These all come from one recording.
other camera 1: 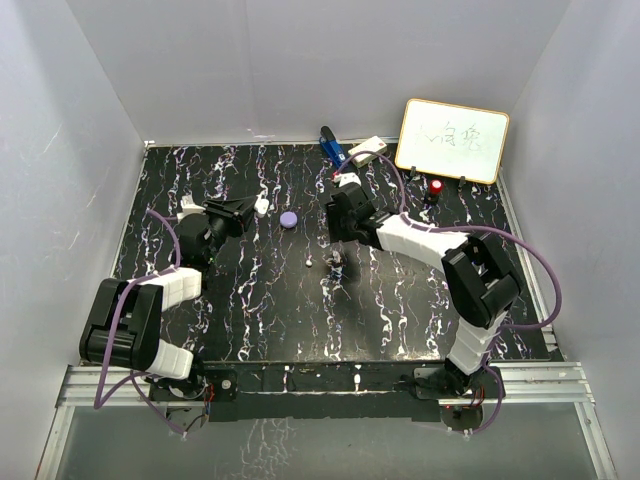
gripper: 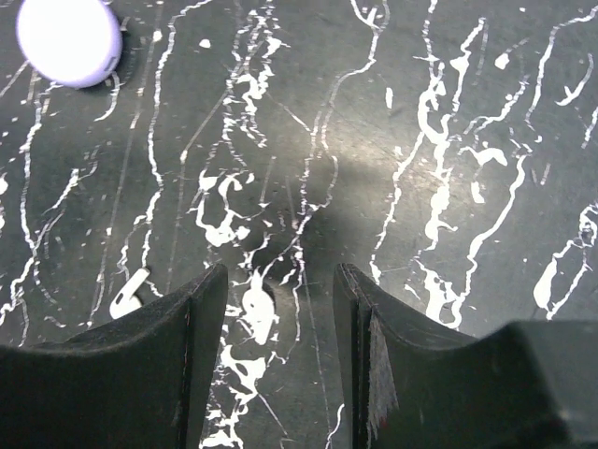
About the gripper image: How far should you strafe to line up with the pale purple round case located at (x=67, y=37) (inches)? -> 4.2 inches left.
